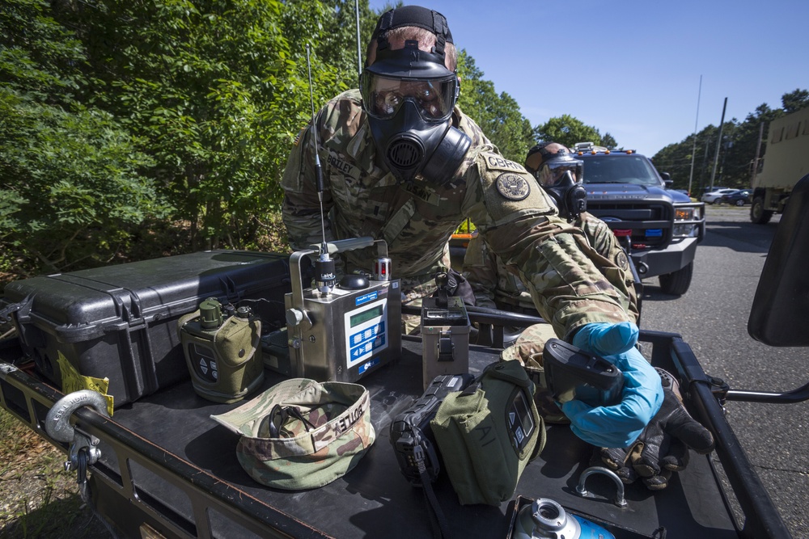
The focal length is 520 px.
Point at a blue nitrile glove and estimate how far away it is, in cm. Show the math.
Position in the image: (633, 391)
Opposite edges: (615, 446), (620, 323)
Size in the image = sqrt((620 - 615)**2 + (446 - 323)**2) = 123 px
Physical size ~ 14.8 cm
Distance = focal length * physical size / size in the image = 520 * 14.8 / 123 = 62.6 cm
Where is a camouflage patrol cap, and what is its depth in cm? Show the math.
Position in the image: (302, 433)
Opposite edges: (236, 446), (369, 420)
Size in the image = sqrt((369 - 236)**2 + (446 - 420)**2) = 136 px
Physical size ~ 17.4 cm
Distance = focal length * physical size / size in the image = 520 * 17.4 / 136 = 66.5 cm
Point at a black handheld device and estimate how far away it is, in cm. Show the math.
Position in the image: (420, 431)
Opposite edges: (404, 477), (445, 374)
Size in the image = sqrt((445 - 404)**2 + (477 - 374)**2) = 111 px
Physical size ~ 13.1 cm
Distance = focal length * physical size / size in the image = 520 * 13.1 / 111 = 61.4 cm
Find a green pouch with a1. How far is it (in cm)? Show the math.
Position in the image: (489, 434)
Opposite edges: (471, 503), (508, 361)
Size in the image = sqrt((508 - 471)**2 + (503 - 361)**2) = 147 px
Physical size ~ 17.2 cm
Distance = focal length * physical size / size in the image = 520 * 17.2 / 147 = 60.8 cm
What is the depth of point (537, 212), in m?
0.91
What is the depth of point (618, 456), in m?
0.67
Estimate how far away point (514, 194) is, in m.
0.95
